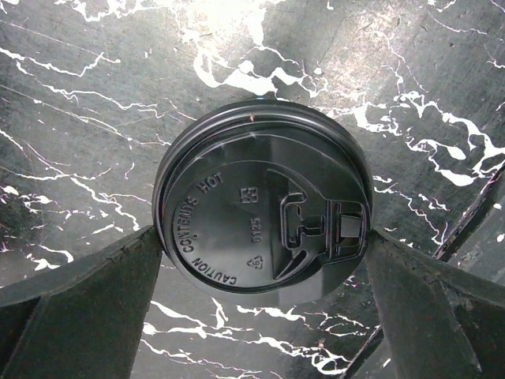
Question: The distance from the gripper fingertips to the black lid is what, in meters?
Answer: 0.03

